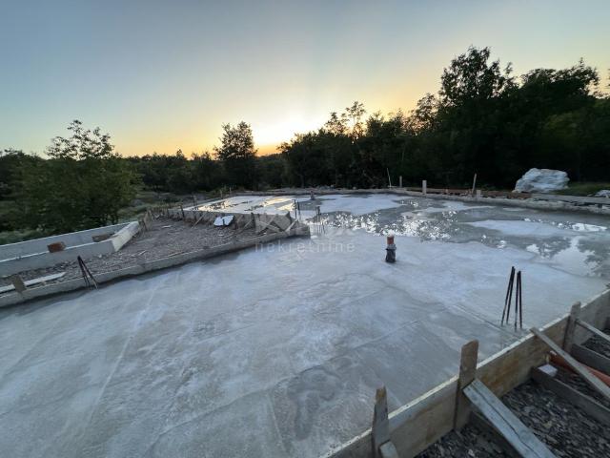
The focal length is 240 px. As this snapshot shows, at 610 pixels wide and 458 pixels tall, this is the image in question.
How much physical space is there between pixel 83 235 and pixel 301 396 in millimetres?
13938

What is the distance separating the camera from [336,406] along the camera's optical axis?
8.70ft

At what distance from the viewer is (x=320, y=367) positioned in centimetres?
319

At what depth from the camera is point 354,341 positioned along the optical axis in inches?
142

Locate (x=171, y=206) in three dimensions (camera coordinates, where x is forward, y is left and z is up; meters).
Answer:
(21.08, 11.69, 1.96)

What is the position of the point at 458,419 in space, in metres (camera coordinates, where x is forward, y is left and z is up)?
(2.49, -1.59, -1.96)

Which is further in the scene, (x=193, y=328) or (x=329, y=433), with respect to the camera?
(x=193, y=328)

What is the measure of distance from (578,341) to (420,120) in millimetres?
23206

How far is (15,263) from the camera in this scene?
8.73 metres

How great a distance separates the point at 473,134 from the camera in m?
16.0

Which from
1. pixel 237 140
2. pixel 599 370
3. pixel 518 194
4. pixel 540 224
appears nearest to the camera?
pixel 599 370

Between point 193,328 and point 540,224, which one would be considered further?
point 540,224

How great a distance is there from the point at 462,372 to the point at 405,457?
0.94 m

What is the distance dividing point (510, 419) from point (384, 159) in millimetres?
22352

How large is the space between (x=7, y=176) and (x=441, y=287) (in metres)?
43.2

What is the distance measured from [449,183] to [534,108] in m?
6.17

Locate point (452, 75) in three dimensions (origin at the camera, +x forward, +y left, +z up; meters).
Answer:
(16.59, -10.12, 10.51)

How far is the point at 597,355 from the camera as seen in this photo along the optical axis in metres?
3.00

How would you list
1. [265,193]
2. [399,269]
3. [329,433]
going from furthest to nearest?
[265,193]
[399,269]
[329,433]

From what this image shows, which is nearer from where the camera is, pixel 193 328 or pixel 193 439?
pixel 193 439

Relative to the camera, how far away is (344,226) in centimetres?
1007

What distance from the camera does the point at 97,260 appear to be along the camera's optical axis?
902 cm

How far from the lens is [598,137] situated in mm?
13492
